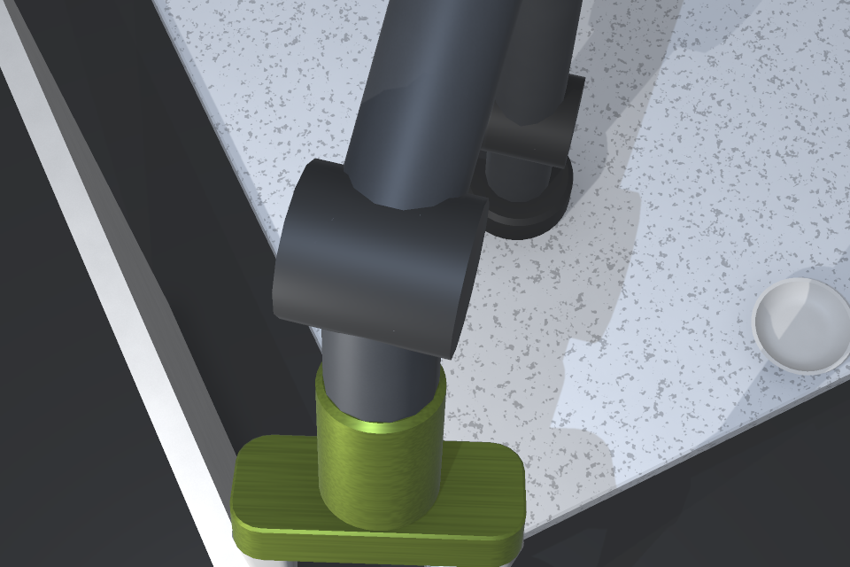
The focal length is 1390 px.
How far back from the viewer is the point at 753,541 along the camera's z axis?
1819 millimetres

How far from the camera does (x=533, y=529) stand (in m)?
1.00

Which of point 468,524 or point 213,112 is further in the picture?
point 213,112

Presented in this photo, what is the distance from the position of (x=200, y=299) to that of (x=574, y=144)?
3.137 ft

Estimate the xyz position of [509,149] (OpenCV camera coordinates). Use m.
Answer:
(0.058, -0.092, 0.954)

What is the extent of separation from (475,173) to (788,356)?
27.0cm

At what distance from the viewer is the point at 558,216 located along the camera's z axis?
1062mm

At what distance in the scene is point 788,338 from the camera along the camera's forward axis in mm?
1040

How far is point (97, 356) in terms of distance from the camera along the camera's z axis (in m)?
1.92

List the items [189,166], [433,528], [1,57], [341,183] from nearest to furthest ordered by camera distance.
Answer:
[341,183] → [433,528] → [1,57] → [189,166]

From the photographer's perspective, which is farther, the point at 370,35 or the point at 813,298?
the point at 370,35

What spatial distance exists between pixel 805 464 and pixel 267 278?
2.541ft

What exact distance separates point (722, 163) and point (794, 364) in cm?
17.3

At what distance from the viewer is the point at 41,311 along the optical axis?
1942 millimetres

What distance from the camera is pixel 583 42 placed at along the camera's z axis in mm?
1138

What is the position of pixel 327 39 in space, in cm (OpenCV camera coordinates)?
(-8.0, -19.9, 114.0)

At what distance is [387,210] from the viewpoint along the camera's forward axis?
51.6cm

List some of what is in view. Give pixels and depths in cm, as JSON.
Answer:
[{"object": "bowl", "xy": [802, 326], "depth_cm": 104.3}]
